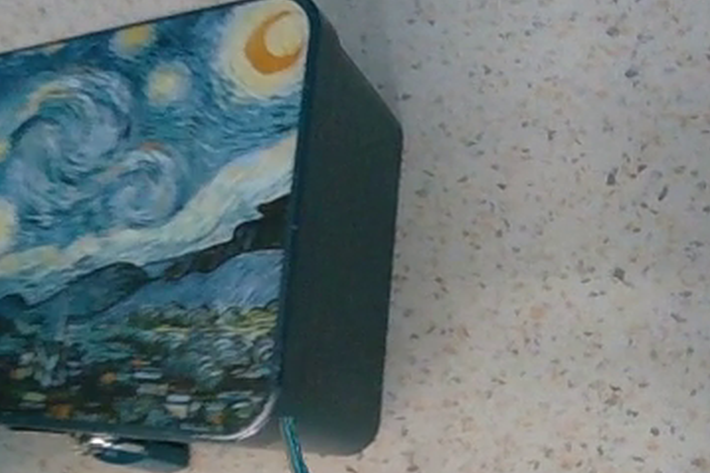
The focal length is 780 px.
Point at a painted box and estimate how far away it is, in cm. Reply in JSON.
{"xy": [84, 262], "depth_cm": 22.9}
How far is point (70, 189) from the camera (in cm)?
24.0
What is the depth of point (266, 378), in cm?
19.0
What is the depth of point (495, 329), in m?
0.246
